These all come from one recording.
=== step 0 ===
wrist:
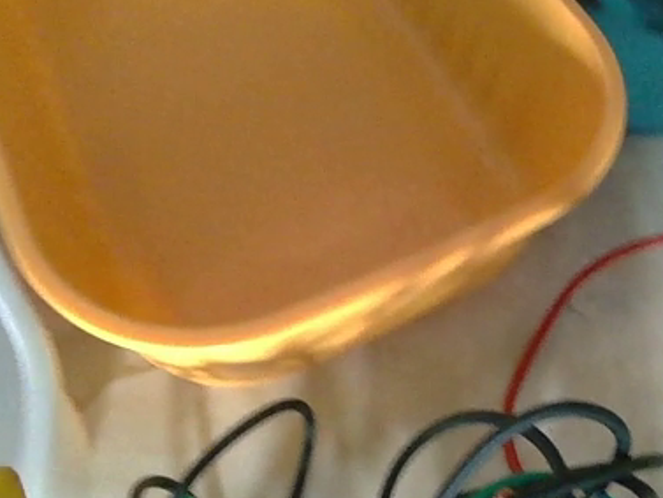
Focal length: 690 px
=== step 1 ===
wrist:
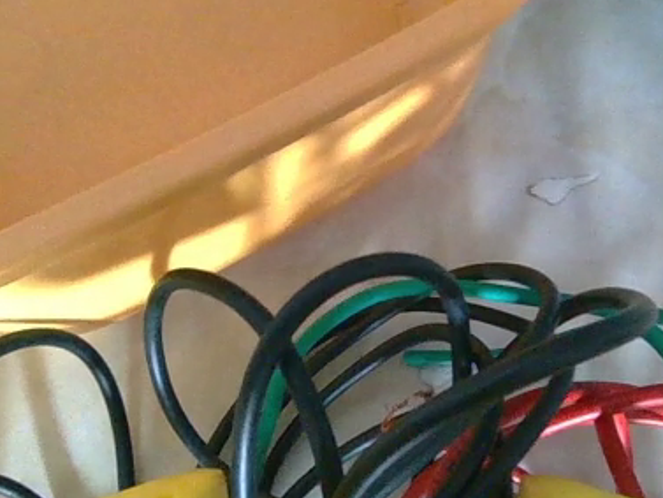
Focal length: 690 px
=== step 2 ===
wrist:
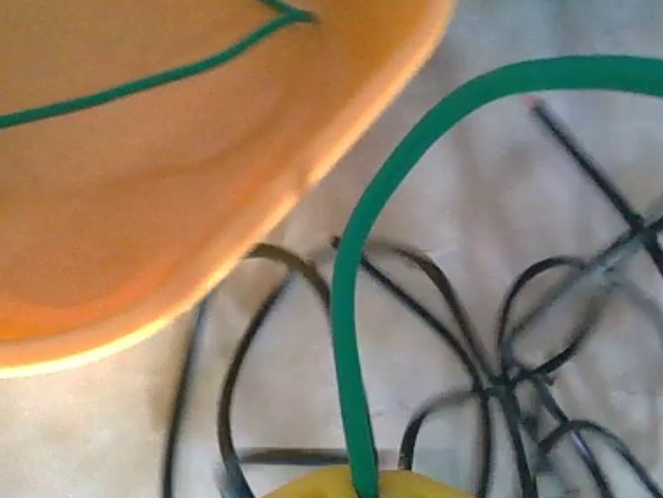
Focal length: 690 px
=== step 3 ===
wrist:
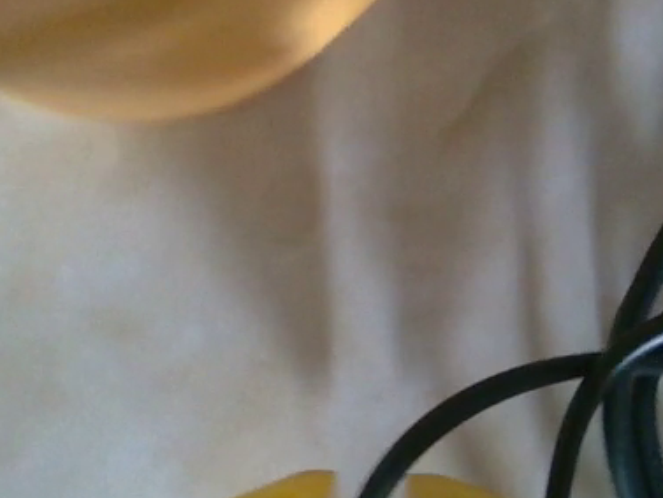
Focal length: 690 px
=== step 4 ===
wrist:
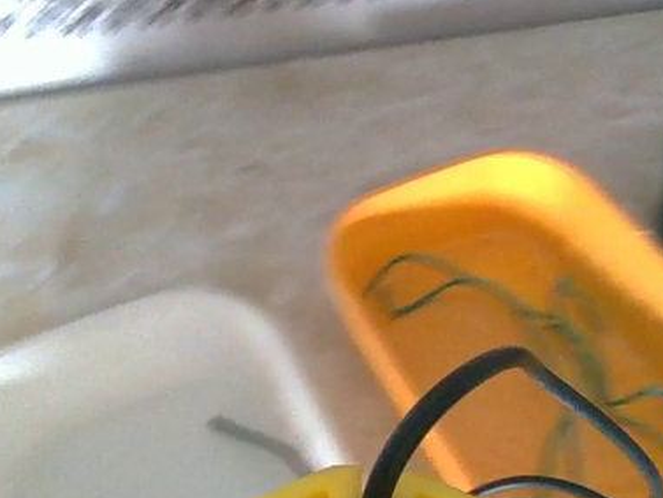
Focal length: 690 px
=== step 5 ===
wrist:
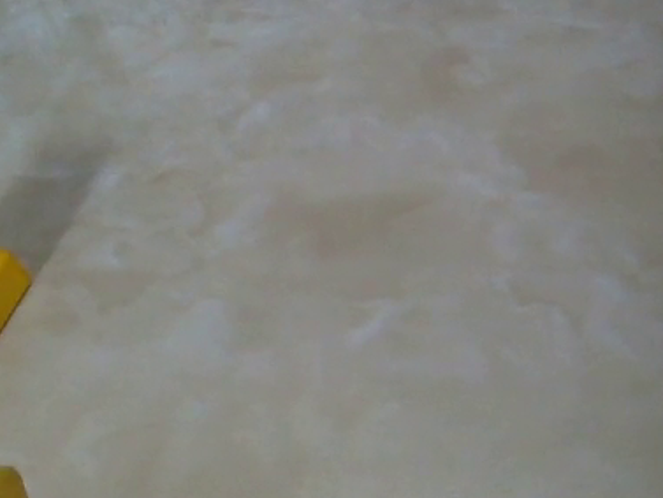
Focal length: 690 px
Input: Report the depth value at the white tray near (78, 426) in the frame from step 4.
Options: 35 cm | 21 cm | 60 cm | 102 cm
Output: 35 cm
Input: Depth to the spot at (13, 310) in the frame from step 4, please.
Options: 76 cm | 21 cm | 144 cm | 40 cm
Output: 40 cm
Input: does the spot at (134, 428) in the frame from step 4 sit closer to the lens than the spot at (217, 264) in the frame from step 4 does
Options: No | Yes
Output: Yes
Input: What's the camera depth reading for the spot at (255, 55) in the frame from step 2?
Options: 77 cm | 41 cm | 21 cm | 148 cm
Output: 21 cm
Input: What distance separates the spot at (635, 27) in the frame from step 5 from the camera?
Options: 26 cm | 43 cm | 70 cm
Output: 26 cm
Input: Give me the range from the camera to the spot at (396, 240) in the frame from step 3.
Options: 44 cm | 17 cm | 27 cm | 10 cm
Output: 10 cm
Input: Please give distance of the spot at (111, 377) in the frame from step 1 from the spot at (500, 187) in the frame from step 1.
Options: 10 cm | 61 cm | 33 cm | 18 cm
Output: 10 cm
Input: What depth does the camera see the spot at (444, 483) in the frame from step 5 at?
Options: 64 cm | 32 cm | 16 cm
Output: 16 cm
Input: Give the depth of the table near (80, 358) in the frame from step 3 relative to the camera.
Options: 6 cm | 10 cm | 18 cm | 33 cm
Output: 10 cm
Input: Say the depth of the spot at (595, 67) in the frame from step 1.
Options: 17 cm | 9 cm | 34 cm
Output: 17 cm
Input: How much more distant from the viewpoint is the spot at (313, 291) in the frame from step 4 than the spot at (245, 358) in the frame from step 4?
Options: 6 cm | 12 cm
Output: 6 cm
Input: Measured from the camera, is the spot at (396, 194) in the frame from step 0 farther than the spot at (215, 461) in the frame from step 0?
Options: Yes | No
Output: Yes
